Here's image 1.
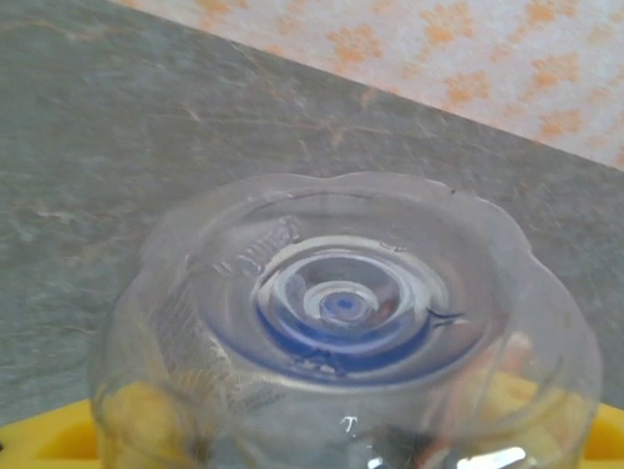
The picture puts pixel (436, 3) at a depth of 44.0 cm.
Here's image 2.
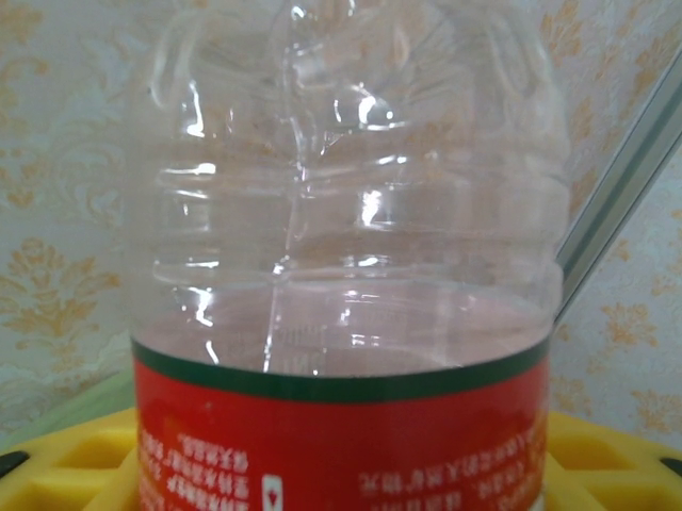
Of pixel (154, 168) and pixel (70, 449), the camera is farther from pixel (154, 168).
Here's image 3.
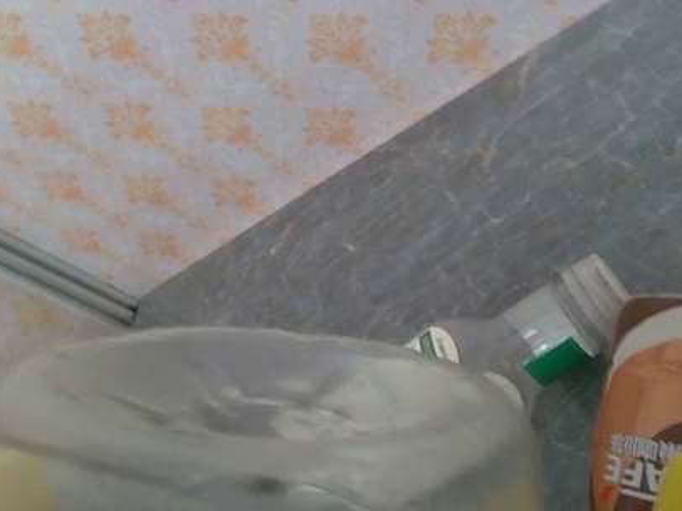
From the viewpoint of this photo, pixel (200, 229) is 72.5 cm away.
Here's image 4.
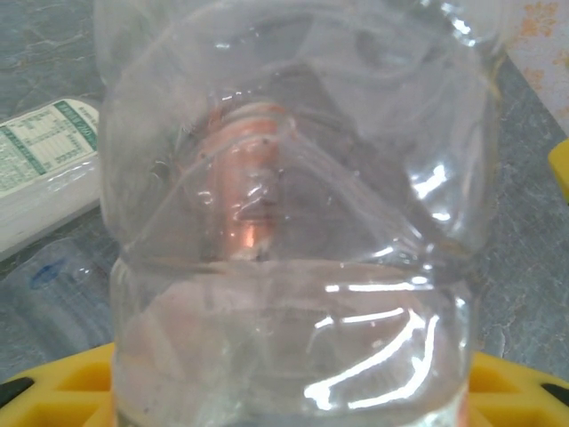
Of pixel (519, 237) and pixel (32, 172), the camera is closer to pixel (32, 172).
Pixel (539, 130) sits 47.7 cm from the camera.
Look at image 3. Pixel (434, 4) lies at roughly 47.5 cm from the camera.
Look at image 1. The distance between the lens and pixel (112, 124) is 38.5 cm.
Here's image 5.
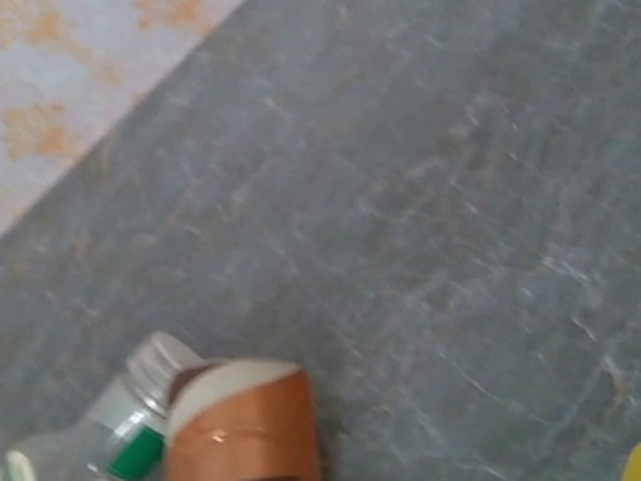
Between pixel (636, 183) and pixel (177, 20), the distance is 32.6 cm.
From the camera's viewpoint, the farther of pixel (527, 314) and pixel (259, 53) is pixel (259, 53).
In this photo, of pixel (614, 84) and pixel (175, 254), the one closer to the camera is pixel (614, 84).
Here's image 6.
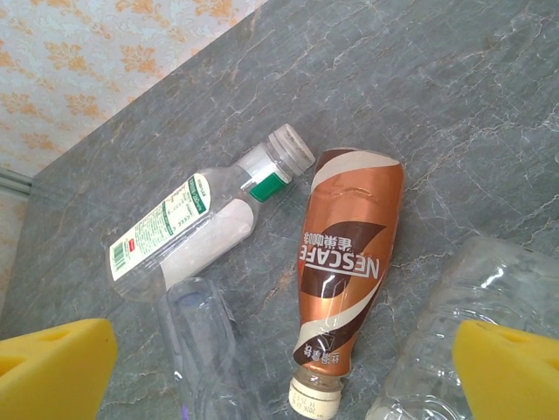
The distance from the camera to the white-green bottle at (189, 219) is 26.9 cm.
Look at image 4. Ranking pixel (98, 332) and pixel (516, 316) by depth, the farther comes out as pixel (516, 316).
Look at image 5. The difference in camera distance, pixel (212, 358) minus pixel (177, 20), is -12.0 cm.
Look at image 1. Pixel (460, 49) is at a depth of 48.8 cm.
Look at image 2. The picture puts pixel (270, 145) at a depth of 19.3 cm.
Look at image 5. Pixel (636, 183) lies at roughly 26.8 cm from the camera.
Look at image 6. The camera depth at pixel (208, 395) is 23.3 cm.
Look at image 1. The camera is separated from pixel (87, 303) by 32.6 cm.
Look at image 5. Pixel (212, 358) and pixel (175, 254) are 7.7 cm apart.
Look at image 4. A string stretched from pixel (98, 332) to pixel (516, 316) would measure 37.2 cm.
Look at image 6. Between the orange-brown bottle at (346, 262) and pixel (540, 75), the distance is 17.7 cm.
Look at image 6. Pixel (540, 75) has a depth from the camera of 21.9 cm.
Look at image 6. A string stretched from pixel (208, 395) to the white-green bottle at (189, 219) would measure 12.7 cm.
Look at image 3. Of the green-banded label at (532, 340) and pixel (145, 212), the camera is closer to the green-banded label at (532, 340).
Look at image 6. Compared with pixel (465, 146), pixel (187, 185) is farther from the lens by 5.1 cm.
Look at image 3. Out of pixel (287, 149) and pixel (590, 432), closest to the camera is pixel (590, 432).
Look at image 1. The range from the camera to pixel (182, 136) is 40.5 cm.
